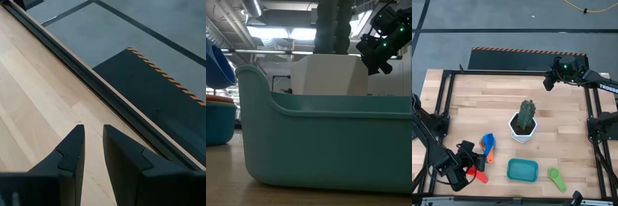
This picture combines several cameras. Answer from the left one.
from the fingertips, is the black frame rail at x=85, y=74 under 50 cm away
yes
